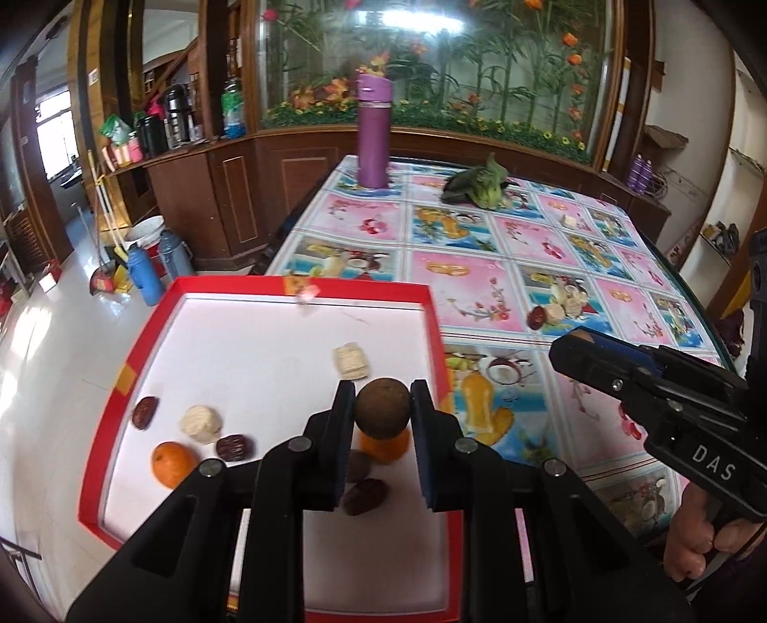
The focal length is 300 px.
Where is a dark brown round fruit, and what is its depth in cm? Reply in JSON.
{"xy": [382, 407], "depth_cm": 10.3}
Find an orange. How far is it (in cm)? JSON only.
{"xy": [384, 451], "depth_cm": 16.2}
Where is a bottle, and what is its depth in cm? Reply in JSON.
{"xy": [374, 89], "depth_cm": 38.8}
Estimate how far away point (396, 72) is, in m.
0.977
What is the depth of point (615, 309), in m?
0.319
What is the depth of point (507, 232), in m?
0.435
